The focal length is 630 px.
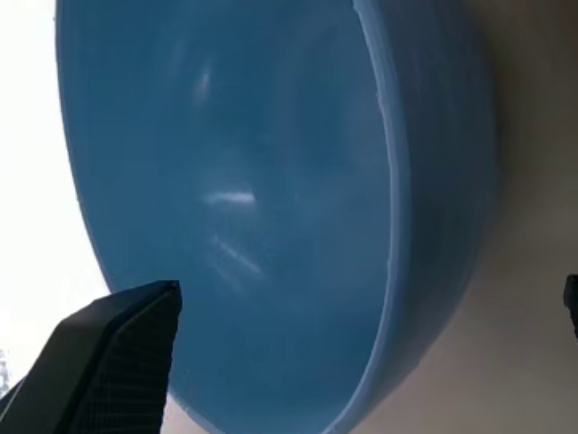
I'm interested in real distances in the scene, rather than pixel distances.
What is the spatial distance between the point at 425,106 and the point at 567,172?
0.046 m

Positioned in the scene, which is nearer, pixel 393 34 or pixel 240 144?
pixel 393 34

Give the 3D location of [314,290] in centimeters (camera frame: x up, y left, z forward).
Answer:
(-2.1, -0.7, 17.9)

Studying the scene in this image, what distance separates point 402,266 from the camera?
0.090 metres

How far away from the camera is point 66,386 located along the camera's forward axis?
0.218 ft

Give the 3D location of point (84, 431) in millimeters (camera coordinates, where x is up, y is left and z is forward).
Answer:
(-22, 21, 65)

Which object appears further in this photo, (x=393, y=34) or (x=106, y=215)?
(x=106, y=215)

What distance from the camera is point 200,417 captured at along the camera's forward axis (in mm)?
159

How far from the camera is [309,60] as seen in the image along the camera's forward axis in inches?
6.89

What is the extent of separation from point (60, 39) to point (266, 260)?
0.278ft

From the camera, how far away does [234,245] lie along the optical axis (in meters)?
0.197

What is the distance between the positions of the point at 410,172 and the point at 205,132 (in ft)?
0.410

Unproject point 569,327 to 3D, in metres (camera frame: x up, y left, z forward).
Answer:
(-0.021, -0.054, 0.118)

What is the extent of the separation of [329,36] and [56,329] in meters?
0.115

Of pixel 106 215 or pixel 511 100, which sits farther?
pixel 106 215

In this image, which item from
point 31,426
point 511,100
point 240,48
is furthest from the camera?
point 240,48

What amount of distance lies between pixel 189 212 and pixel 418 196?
12.4 cm

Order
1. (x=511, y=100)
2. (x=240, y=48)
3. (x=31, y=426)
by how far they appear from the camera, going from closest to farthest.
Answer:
1. (x=31, y=426)
2. (x=511, y=100)
3. (x=240, y=48)

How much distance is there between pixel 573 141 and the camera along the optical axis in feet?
0.379

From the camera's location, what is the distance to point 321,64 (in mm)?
172

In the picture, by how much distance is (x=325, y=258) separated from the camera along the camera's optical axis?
7.06 inches

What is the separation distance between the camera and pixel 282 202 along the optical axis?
19.2 cm
